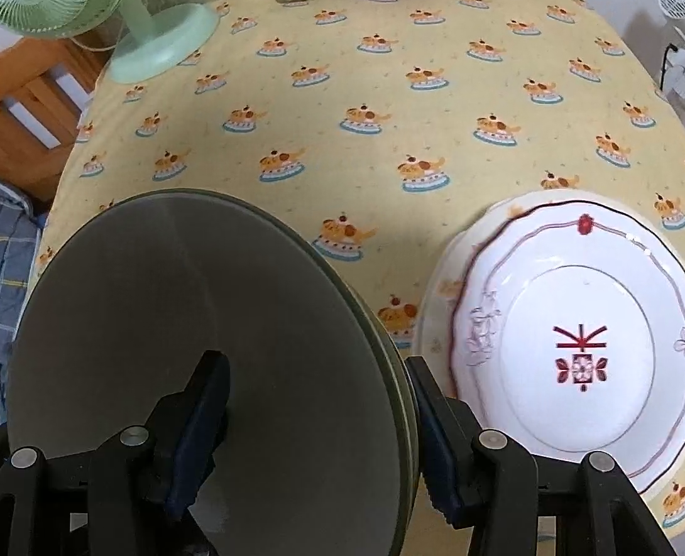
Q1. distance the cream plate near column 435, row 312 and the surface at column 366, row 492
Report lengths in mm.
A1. 141 mm.

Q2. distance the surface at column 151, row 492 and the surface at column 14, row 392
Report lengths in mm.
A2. 74 mm.

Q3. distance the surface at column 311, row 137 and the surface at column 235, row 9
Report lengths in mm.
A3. 303 mm.

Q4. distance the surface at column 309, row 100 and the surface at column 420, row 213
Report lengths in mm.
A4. 158 mm.

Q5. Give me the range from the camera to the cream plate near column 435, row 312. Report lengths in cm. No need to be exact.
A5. 20 cm.

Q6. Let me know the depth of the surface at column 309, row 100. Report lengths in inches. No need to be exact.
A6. 13 in.

